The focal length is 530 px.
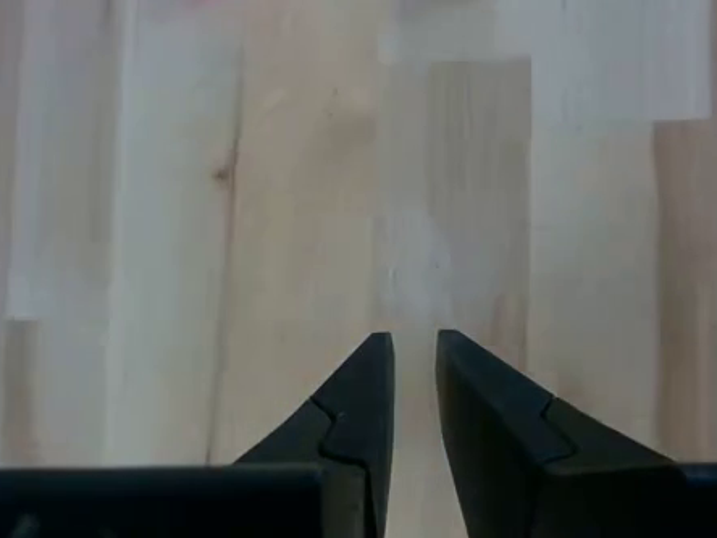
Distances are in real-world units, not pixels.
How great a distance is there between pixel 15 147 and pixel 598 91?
0.20 meters

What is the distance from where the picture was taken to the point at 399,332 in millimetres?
149

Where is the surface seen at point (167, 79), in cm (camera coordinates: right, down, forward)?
(-6.3, -6.2, 17.6)

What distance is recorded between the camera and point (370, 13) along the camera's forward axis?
0.16 meters

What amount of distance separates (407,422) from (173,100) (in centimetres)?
12.6

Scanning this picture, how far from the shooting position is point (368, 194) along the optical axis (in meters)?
0.15

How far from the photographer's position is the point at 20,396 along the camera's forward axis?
186mm

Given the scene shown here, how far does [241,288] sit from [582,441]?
4.76 inches

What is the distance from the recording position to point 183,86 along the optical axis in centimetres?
17.4

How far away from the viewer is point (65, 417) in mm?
181

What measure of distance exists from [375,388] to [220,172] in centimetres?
11.2

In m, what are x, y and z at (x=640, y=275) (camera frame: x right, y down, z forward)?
(0.072, 0.002, 0.132)

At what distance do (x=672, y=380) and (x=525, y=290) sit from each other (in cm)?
4.2

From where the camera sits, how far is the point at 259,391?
160mm

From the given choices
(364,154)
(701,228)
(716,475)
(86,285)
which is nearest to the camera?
(716,475)

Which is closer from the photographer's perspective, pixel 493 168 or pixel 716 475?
pixel 716 475

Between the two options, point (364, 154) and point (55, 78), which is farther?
point (55, 78)

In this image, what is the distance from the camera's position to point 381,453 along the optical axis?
0.07m

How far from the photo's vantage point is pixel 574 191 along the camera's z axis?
5.41 inches

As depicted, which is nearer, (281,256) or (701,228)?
(701,228)

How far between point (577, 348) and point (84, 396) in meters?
0.16

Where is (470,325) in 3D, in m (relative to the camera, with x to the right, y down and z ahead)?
(0.031, 0.015, 0.143)

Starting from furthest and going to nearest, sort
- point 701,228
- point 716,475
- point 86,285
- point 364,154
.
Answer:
1. point 86,285
2. point 364,154
3. point 701,228
4. point 716,475
